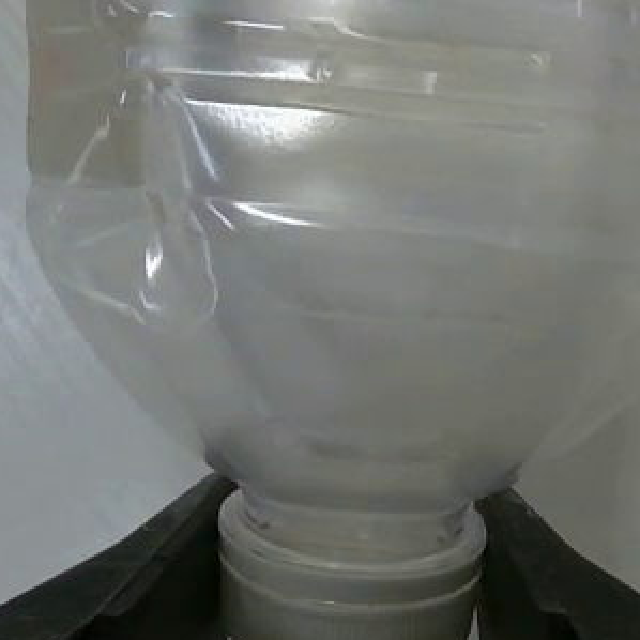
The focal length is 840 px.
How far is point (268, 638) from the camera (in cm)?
11.9
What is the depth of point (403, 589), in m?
0.12
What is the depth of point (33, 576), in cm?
17.7
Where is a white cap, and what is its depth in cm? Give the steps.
Position in the image: (352, 623)
Edges: (222, 583), (474, 602)
Size in the image = √((474 - 222)² + (602 - 583)²) = 253 px
Physical size ≈ 3.7 cm
Distance from the camera = focal length · physical size / size in the image = 840 · 3.7 / 253 = 12.3 cm
